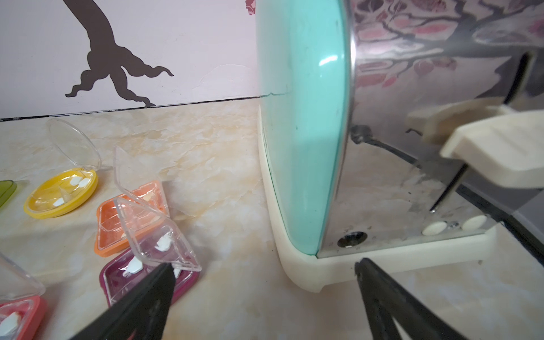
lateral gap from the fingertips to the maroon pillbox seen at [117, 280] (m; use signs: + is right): -0.132
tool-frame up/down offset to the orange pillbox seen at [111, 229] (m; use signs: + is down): 0.061
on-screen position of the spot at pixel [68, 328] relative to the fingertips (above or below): below
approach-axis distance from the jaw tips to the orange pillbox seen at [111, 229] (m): 0.090
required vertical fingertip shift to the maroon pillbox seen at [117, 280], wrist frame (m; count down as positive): 0.072
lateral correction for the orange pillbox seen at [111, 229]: left
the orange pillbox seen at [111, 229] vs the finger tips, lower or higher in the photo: higher
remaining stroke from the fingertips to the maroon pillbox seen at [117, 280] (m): 0.045
